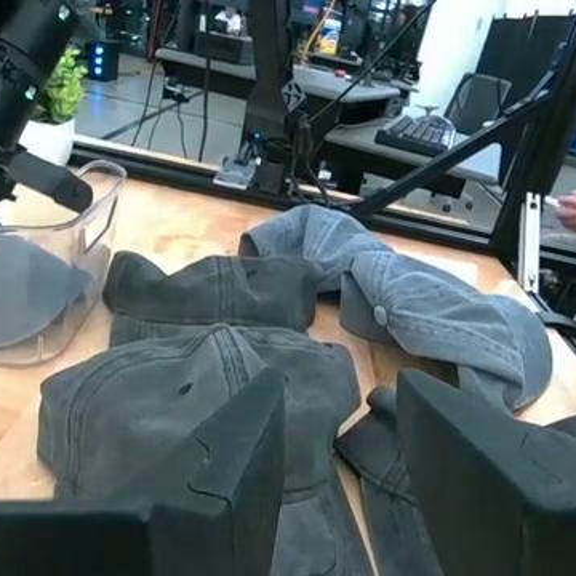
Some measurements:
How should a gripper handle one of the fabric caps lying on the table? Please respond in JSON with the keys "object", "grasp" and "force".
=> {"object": "fabric cap", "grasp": "pinch the brim or a fold of the fabric", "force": "gentle but firm enough to prevent slipping"}
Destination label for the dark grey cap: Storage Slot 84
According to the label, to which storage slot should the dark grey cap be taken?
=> The dark grey cap should be taken to Storage Slot 84.
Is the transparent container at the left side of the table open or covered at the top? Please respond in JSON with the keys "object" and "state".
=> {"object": "transparent container", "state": "open"}
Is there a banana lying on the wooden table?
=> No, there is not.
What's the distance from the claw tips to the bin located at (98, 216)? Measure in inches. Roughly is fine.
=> 13
